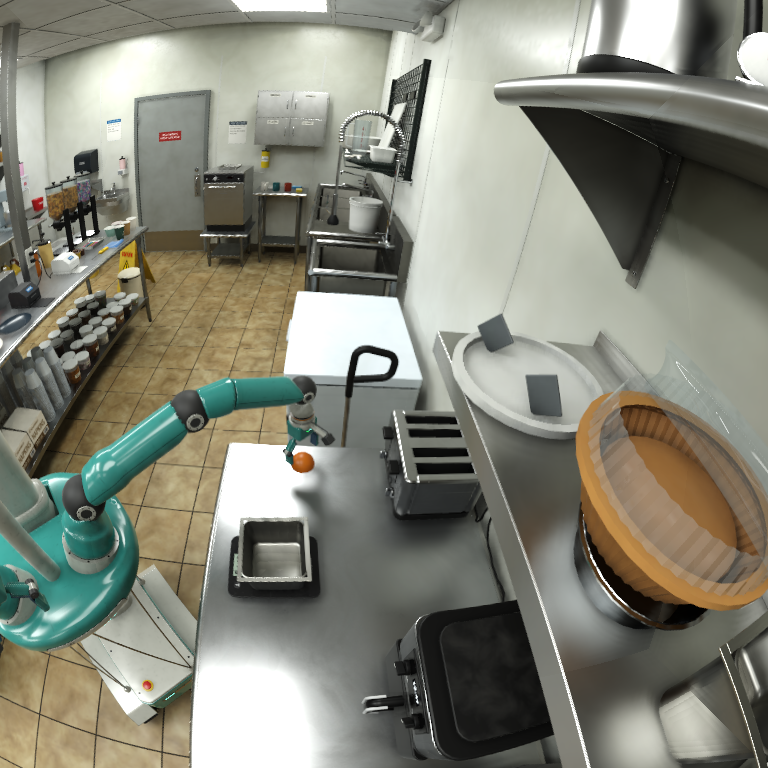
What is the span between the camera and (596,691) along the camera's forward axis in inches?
7.92

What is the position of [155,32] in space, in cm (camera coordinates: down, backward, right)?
(-406.9, -266.1, -264.5)

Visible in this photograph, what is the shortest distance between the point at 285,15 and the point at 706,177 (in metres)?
2.840

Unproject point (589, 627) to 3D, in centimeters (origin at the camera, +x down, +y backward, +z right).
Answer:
(19.9, -24.7, 16.8)

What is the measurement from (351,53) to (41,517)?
4.832 metres

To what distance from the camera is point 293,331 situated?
5.587ft

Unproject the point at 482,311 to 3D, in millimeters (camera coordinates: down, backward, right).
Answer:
(-219, -1147, 298)

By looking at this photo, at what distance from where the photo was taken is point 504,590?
2.911 ft

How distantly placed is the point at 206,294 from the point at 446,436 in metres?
3.383

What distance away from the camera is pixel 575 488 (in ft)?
1.210

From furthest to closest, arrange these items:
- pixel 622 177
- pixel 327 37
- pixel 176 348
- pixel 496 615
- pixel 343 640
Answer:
pixel 327 37 → pixel 176 348 → pixel 343 640 → pixel 496 615 → pixel 622 177

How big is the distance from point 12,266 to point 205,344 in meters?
2.792

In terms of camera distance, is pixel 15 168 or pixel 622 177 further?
pixel 15 168

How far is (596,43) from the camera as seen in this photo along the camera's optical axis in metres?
0.205

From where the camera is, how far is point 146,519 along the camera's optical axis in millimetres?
1691

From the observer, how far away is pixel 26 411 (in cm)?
156.7

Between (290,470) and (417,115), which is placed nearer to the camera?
(290,470)

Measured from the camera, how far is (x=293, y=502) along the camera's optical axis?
1.022 m

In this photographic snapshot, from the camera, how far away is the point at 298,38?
3090mm

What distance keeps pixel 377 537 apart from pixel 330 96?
455.1 cm

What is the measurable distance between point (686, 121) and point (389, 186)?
3115 mm

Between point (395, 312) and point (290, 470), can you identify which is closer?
point (290, 470)

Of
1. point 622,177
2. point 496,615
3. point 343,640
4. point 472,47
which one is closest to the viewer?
point 622,177
